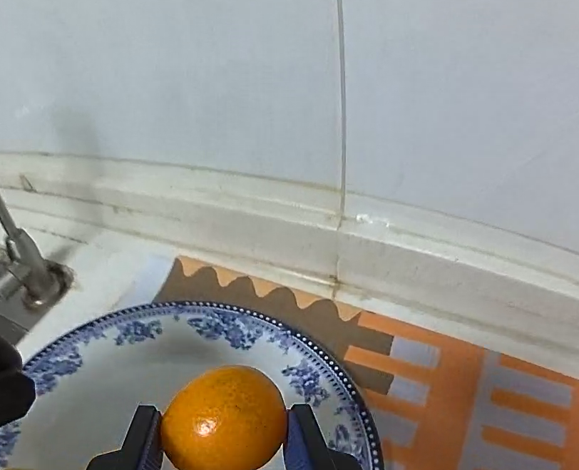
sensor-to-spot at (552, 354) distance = 0.233 meters.
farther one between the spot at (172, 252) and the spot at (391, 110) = The spot at (172, 252).
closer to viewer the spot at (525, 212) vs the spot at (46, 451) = The spot at (46, 451).
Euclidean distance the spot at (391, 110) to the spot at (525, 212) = 0.094 meters.
